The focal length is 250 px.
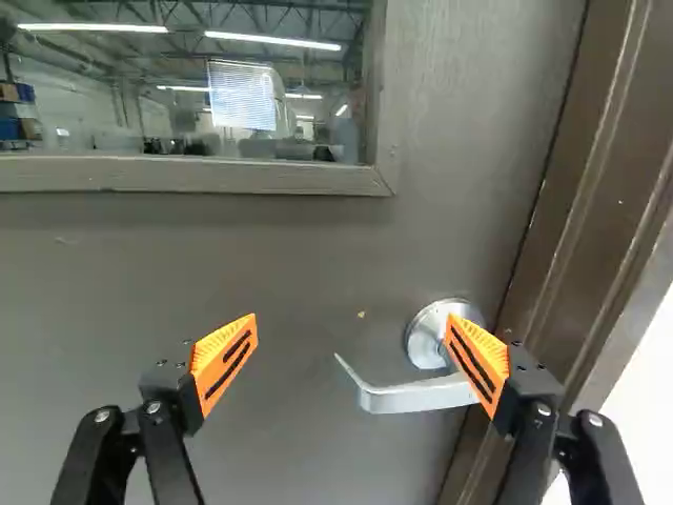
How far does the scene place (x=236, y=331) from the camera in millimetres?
157

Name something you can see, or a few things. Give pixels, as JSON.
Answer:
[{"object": "lever handle", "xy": [412, 396]}, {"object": "closed door", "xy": [283, 268]}]

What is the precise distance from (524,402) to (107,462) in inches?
6.71

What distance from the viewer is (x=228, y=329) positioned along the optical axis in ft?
0.506

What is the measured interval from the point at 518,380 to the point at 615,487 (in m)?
0.044

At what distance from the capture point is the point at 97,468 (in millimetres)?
81

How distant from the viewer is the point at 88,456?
83mm

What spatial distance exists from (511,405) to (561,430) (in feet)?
0.060

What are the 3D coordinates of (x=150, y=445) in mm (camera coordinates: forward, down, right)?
(89, 66, -71)

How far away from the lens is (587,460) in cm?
9.3

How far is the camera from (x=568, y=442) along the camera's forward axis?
0.100 m

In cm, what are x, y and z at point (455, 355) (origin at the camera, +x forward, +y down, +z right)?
(16.7, 6.2, 7.4)

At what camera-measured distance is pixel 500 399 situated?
0.118m

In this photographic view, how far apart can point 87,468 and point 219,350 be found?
0.064 meters

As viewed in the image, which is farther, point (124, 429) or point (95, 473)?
point (124, 429)

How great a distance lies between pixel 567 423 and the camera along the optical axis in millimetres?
103
